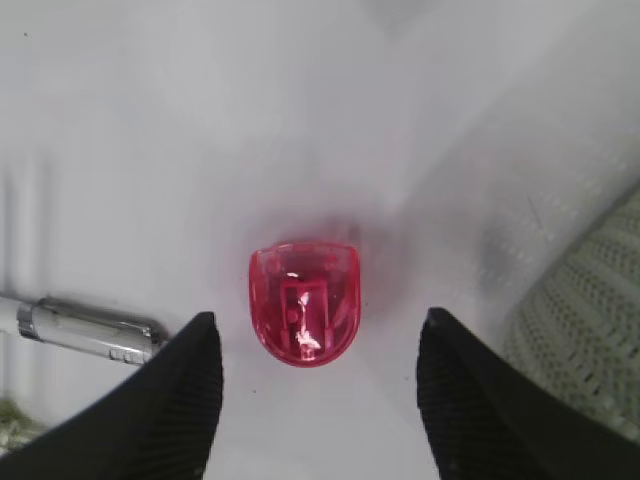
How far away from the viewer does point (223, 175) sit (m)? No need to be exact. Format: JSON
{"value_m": 0.16}

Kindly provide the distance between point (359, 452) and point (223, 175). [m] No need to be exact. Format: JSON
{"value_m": 0.12}

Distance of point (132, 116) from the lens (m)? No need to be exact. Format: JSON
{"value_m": 0.16}

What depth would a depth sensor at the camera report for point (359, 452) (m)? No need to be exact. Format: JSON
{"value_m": 0.19}

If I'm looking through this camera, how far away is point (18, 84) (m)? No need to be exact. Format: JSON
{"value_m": 0.16}

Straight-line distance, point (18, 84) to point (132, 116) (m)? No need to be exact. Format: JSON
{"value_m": 0.04}

